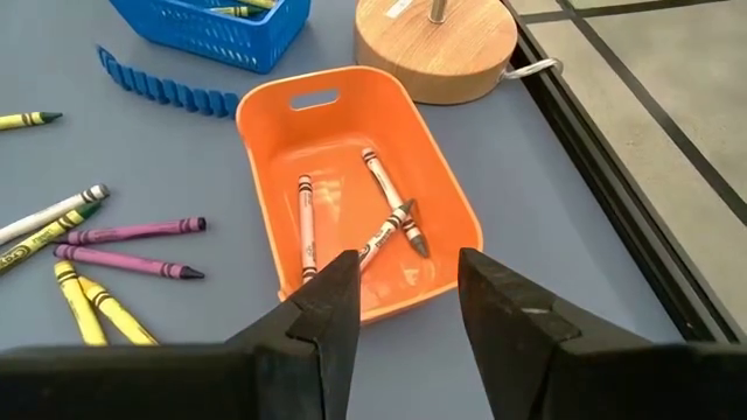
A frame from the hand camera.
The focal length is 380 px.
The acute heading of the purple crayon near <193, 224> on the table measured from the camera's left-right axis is 9 deg.
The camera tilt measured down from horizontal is 60 deg.
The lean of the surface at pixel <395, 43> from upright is 90 deg.
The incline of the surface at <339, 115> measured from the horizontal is 79 deg.
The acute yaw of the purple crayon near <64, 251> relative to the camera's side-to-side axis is 9 deg.
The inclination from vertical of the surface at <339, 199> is 89 deg.
